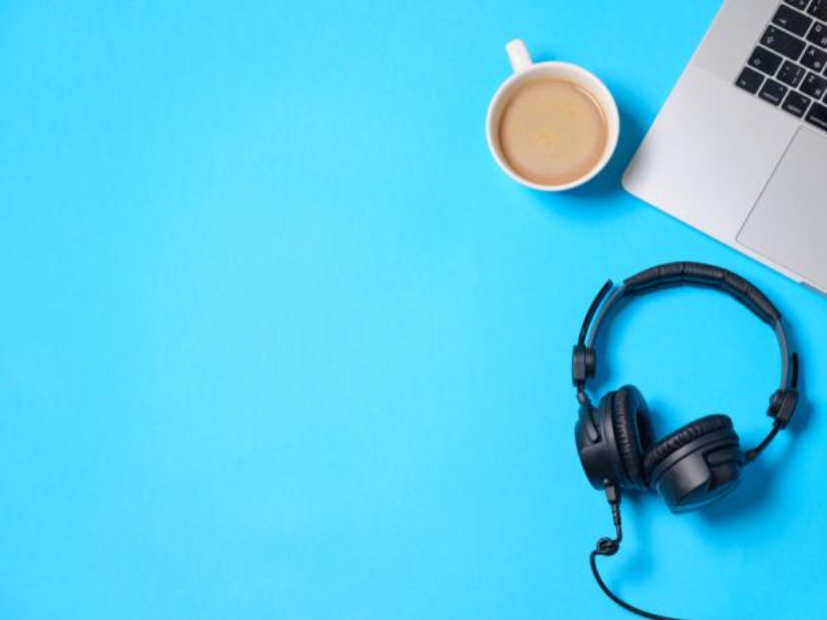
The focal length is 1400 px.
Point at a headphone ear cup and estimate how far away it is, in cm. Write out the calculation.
Location: (630, 433)
Opposite edges: (626, 386), (636, 487)
Span in the image = √((636 - 626)² + (487 - 386)²) = 101 px
True span ≈ 6.7 cm
Depth = focal length · true span / span in the image = 1400 · 6.7 / 101 = 92.9 cm
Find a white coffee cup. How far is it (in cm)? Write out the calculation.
Location: (549, 73)
Opposite edges: (505, 50), (607, 161)
Span in the image = √((607 - 505)² + (161 - 50)²) = 151 px
True span ≈ 10.7 cm
Depth = focal length · true span / span in the image = 1400 · 10.7 / 151 = 99.2 cm
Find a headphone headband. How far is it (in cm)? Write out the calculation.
Location: (705, 281)
Opposite edges: (594, 301), (795, 356)
Span in the image = √((795 - 594)² + (356 - 301)²) = 208 px
True span ≈ 14.6 cm
Depth = focal length · true span / span in the image = 1400 · 14.6 / 208 = 98.3 cm
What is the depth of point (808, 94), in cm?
99.2
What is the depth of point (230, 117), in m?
1.078
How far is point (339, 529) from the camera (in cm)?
104.1
